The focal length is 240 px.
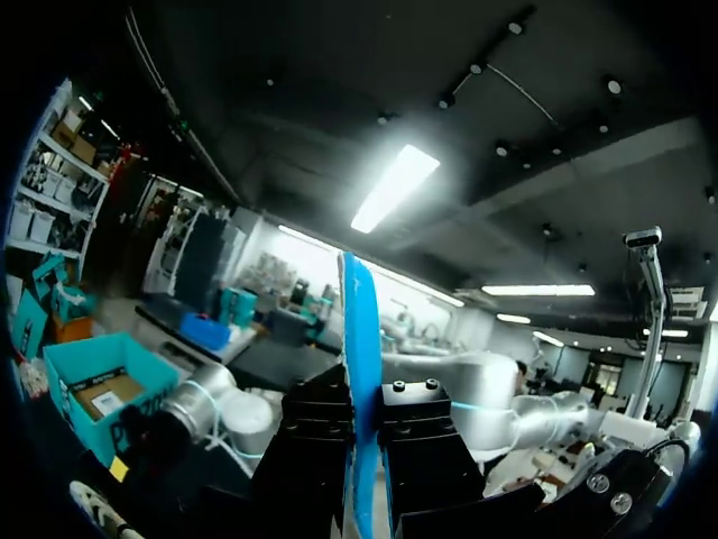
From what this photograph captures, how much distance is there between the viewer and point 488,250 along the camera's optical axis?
377.1 centimetres

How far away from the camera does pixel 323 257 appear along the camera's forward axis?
520.6cm

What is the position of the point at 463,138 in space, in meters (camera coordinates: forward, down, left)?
(1.968, -1.391, -1.003)

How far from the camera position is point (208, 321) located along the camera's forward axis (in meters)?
1.306

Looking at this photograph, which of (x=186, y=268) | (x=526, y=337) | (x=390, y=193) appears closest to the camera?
(x=186, y=268)

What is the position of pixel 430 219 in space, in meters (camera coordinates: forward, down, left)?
(3.477, -0.862, -0.999)

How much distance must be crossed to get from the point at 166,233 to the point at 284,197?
2.780 m

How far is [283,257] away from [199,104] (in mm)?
3668

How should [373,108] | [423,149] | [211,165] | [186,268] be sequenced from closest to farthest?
[186,268], [423,149], [373,108], [211,165]

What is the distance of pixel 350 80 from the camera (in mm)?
1798

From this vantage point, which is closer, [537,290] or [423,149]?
[423,149]

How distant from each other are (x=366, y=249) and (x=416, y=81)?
12.465ft

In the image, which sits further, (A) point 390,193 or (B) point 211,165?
(B) point 211,165

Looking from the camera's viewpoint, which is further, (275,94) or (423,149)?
(275,94)

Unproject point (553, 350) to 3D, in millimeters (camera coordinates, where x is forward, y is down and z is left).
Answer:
(4603, 1996, -5022)

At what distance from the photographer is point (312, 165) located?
11.464 feet

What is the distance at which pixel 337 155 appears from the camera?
3068 millimetres

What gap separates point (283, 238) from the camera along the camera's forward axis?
16.893 feet

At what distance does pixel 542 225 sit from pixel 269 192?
5.418 meters

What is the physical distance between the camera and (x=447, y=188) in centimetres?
279.7

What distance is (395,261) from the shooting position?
5193 millimetres

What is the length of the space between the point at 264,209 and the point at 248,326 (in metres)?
3.691

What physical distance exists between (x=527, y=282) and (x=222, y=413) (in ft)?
15.791
